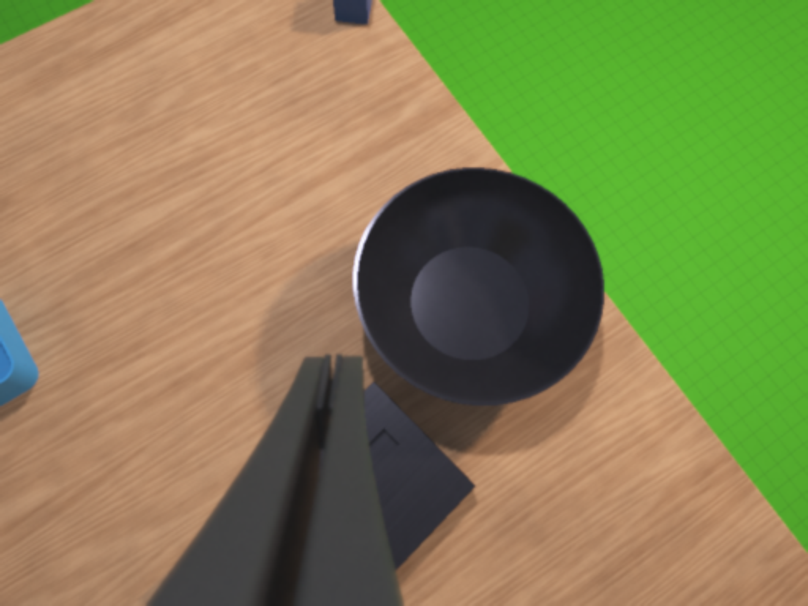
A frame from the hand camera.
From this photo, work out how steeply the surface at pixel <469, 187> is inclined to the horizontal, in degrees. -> 63 degrees
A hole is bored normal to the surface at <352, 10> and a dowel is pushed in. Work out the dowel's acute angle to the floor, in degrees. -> 0 degrees
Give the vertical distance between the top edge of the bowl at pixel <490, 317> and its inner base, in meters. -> 0.04 meters
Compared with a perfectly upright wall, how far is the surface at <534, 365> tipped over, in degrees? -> 43 degrees
